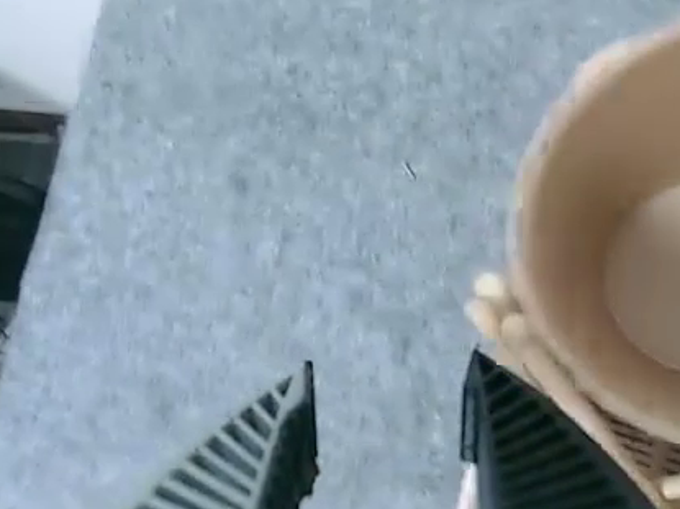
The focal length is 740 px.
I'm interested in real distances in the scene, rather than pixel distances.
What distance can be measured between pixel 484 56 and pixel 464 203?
6.7cm

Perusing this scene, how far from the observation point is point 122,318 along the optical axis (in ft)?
1.223

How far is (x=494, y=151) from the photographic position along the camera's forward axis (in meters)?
0.317

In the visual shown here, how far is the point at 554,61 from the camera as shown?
314mm

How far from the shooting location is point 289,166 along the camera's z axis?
0.354 metres

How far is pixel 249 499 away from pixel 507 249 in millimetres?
233

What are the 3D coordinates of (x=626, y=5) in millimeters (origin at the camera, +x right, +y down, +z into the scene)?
(121, -105, 310)

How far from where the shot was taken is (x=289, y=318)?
34.7 centimetres

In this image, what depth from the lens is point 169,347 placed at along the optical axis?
36.2 centimetres

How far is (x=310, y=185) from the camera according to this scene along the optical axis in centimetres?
34.7

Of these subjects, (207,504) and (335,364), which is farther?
(335,364)

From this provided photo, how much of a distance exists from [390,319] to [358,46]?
126 mm

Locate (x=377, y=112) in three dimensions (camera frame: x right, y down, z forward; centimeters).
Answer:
(1.7, -6.4, 33.2)

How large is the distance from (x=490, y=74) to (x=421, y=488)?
7.04 inches

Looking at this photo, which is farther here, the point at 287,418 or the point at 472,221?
the point at 472,221

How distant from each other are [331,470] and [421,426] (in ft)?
0.148

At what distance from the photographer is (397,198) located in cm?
32.7

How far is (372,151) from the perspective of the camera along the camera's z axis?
0.333 meters

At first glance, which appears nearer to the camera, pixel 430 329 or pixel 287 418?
pixel 287 418

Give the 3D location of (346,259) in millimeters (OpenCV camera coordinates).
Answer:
(3, 2, 341)

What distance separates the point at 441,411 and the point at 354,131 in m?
0.130
